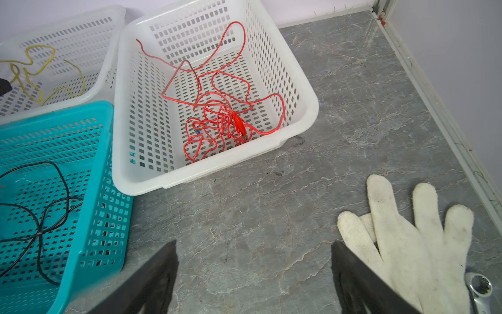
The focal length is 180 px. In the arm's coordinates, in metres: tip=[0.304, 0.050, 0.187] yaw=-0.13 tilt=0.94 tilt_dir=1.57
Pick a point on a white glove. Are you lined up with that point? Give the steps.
White glove: pixel (407, 245)
Going straight down, the gripper lands at: (273, 247)
Gap right in the picture ≈ 0.163 m
Gap up in the picture ≈ 0.002 m
Picture right, in the arm's axes = (cos(yaw), sin(yaw)) = (cos(-0.13), sin(-0.13)) = (0.992, -0.130)
Picture up, in the arm's axes = (-sin(yaw), cos(yaw)) = (0.130, 0.992)
Move = gap right · picture right + gap up · picture up = 0.163 · (0.992, -0.130) + 0.002 · (0.130, 0.992) = (0.162, -0.019) m
Target = tip + move = (0.304, 0.050) + (0.162, -0.019) = (0.466, 0.031) m
Length of the move = √(0.162² + (-0.019)²) = 0.163 m
Lined up (within 0.02 m)? 0.163 ≥ 0.02, so no
